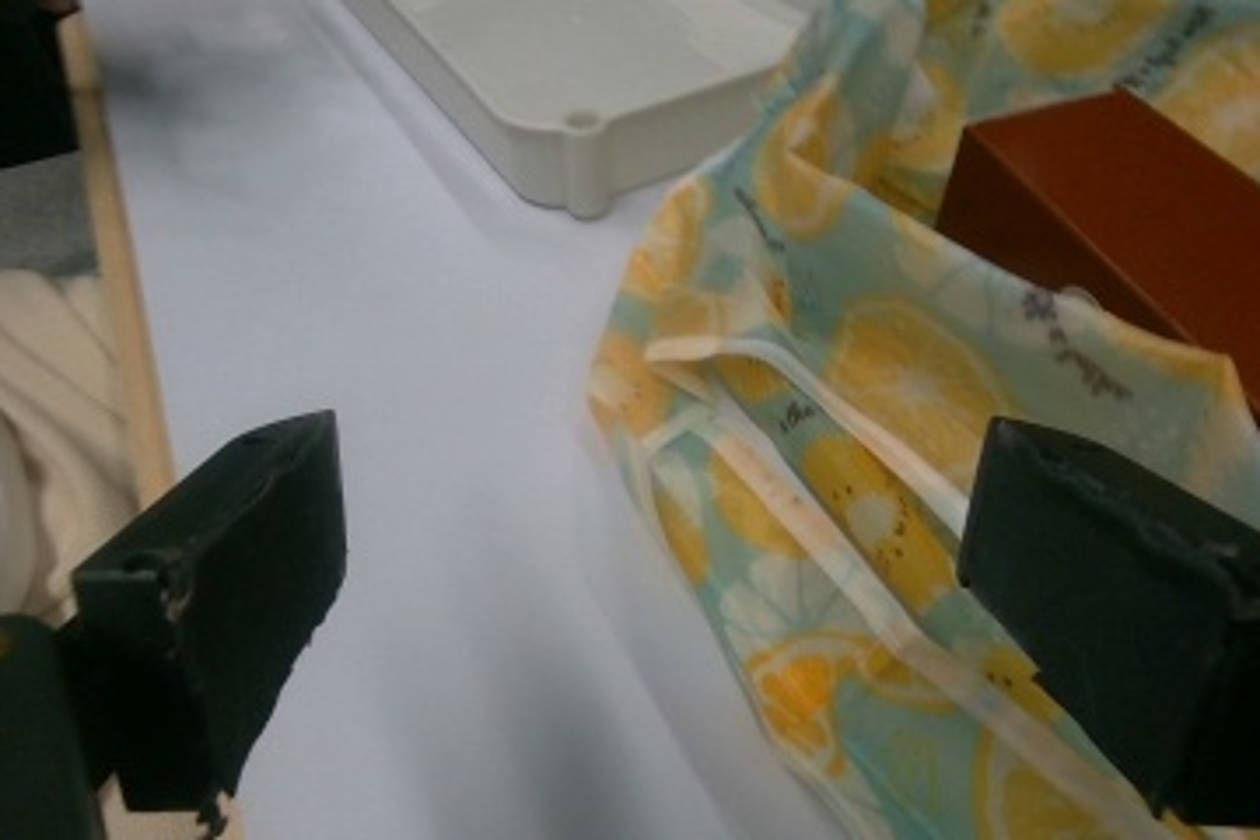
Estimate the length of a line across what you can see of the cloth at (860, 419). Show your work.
Real span ~ 13.9 cm
Endpoints: (596, 419), (1251, 419)
Apparent span = 1251 - 596 = 655 px
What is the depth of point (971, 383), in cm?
16.8
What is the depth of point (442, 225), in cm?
29.6
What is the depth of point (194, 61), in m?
0.406
